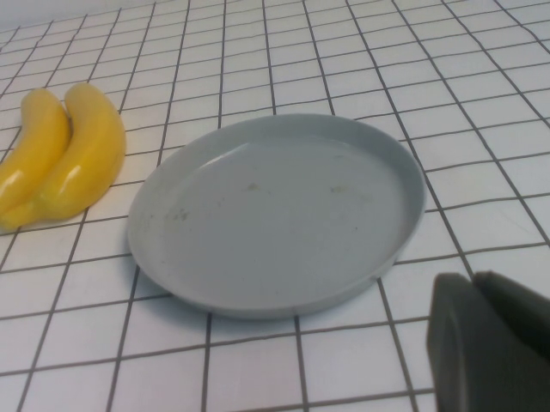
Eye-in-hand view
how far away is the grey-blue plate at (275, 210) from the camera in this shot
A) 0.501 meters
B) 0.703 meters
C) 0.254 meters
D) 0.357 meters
D)
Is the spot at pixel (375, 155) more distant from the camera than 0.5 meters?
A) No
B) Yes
A)
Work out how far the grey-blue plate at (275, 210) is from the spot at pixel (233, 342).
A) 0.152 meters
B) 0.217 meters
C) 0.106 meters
C)
